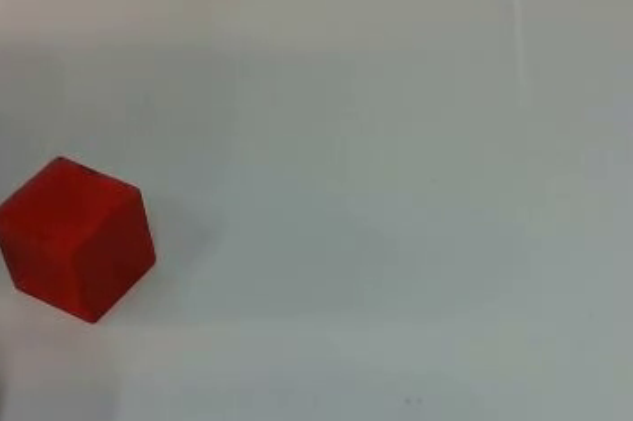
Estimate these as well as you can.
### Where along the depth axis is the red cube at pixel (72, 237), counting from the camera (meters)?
Relative to the camera, the red cube at pixel (72, 237) sits at a depth of 0.494 meters.

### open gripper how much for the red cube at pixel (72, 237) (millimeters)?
The width of the red cube at pixel (72, 237) is 77 millimeters.

